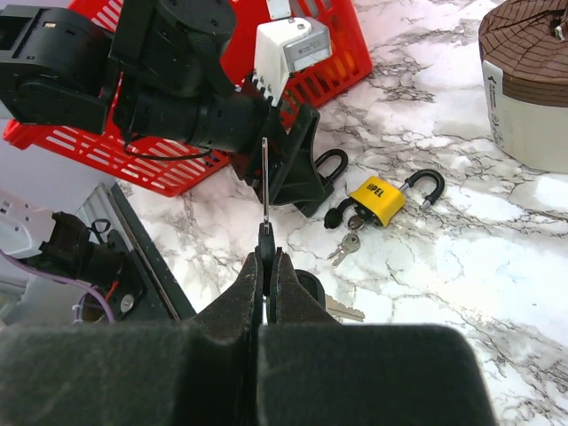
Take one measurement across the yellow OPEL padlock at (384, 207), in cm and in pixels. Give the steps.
Actual size ≈ 4.6 cm
Edge pixels: (381, 179), (387, 225)
Size in pixels = √((387 - 381)² + (225 - 179)²) = 46 px
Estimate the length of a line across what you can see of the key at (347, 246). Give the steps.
Actual size ≈ 3.7 cm
Edge pixels: (333, 261), (357, 237)
Size in pixels = √((357 - 333)² + (261 - 237)²) = 34 px
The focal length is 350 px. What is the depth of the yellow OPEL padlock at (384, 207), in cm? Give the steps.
Depth = focal length · actual size / size in pixels = 350 · 4.6 / 46 = 35.0 cm
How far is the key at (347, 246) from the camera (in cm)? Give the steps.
Depth = focal length · actual size / size in pixels = 350 · 3.7 / 34 = 38.1 cm
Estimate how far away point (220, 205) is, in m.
0.520
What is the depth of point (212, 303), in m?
0.092
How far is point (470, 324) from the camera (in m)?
0.279
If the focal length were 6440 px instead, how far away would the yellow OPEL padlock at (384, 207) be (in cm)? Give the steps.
Depth = focal length · actual size / size in pixels = 6440 · 4.6 / 46 = 644.0 cm
